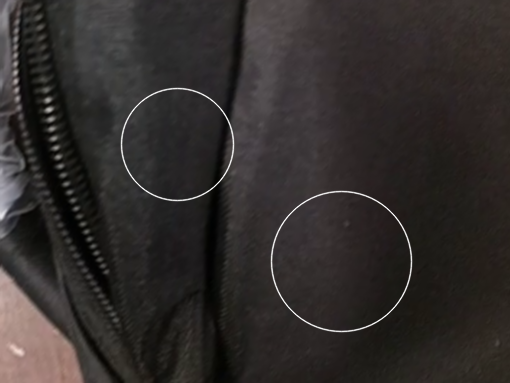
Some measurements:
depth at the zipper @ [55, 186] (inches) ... 3.7
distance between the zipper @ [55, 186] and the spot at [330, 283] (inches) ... 3.0
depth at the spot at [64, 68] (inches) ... 3.6
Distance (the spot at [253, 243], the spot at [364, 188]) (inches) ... 1.3
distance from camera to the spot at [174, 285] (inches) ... 4.3
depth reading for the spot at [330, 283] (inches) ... 5.2
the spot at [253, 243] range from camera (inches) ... 4.8
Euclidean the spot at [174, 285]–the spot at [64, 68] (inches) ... 2.1
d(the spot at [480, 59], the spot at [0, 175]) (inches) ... 5.3
